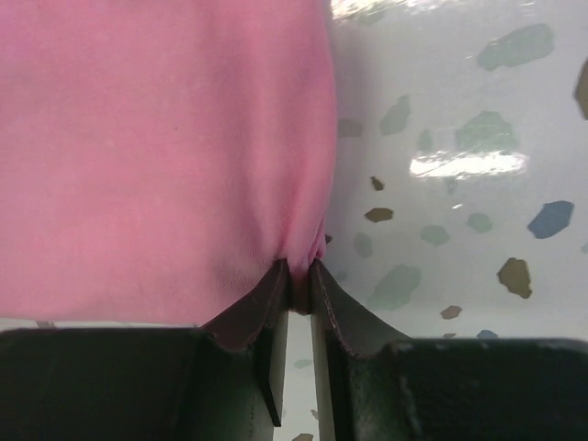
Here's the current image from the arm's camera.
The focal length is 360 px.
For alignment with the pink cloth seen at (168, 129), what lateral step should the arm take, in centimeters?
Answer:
It's 4.7 cm left.
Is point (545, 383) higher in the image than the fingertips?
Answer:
No.
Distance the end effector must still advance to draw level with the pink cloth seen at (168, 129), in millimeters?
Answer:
28 mm forward.
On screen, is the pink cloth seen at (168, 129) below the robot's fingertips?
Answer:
No.
